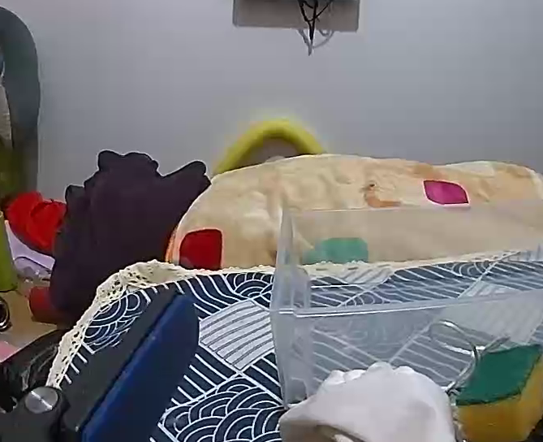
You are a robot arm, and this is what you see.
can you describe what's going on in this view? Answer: a clear plastic bin sits on a navy and white patterned cloth with a lacy edge, with a bunched white cloth and a green and yellow sponge close to the camera. behind it there's a cream blanket with coloured patches and a dark heap of fabric, all in front of a plain pale wall. part of a dark blue and black gripper shows at the lower left.
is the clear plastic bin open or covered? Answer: it's open at the top, with no lid on it.
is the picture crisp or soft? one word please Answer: soft
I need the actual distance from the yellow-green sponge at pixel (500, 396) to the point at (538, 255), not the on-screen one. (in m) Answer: 0.280 m
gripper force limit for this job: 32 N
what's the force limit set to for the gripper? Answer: the gripper force limit is 32 N.
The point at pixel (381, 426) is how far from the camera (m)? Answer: 0.213 m
